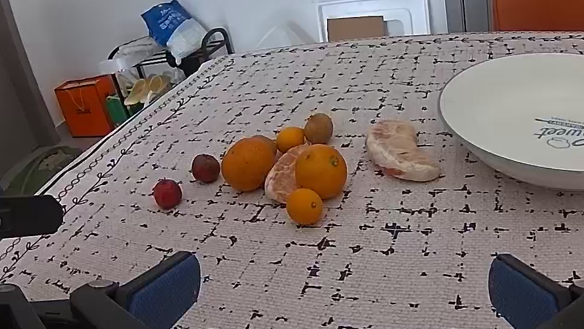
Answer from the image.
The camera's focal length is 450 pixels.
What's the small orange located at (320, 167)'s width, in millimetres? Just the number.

37

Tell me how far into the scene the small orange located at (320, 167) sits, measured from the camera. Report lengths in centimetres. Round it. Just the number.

31

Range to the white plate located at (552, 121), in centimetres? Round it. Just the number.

36

